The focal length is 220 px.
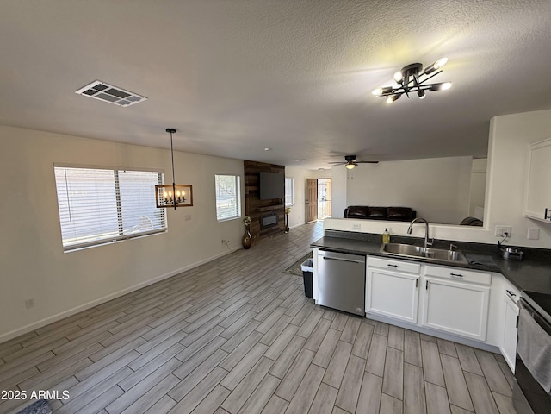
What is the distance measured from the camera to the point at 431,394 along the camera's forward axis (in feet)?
5.96

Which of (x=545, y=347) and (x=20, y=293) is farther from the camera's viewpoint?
(x=20, y=293)

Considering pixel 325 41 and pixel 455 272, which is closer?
pixel 325 41

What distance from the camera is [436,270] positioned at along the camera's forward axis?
2357 millimetres

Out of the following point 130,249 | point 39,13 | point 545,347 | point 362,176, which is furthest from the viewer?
point 362,176

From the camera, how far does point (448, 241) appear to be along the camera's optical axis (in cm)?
270

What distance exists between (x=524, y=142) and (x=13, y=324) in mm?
6088

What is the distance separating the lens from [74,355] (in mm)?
2330

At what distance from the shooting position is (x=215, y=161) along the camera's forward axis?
5277mm

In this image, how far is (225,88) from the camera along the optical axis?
167cm

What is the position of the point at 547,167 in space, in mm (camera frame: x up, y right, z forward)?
(356, 2469, 2010)

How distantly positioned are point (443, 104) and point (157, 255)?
4.68 meters

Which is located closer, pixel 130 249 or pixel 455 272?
pixel 455 272

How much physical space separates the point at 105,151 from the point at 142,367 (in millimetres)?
3004

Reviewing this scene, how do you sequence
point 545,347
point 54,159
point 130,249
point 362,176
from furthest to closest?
point 362,176 → point 130,249 → point 54,159 → point 545,347

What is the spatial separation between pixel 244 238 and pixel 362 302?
149 inches

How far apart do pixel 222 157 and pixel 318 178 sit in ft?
20.1

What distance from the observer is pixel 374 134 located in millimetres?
3336

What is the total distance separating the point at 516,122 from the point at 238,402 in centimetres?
379

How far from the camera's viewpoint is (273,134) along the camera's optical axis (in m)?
3.15

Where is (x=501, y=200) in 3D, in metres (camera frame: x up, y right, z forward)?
(0.07, 2.49, 2.43)

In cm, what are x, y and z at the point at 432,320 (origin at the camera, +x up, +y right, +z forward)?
(-124, 172, 242)

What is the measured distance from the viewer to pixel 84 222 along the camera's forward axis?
127 inches
